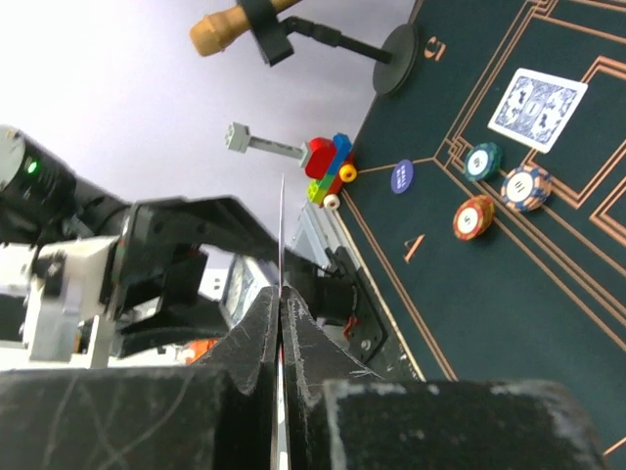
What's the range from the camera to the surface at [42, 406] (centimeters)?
3.1 cm.

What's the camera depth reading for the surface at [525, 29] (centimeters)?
45.6 cm.

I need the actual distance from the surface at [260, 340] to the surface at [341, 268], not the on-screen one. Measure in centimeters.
59.4 cm.

